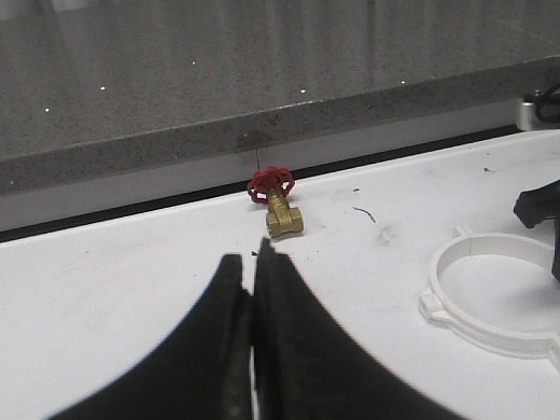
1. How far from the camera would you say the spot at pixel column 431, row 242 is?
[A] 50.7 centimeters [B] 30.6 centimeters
A
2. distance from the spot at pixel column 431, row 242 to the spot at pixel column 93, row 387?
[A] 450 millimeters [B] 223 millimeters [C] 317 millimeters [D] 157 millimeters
C
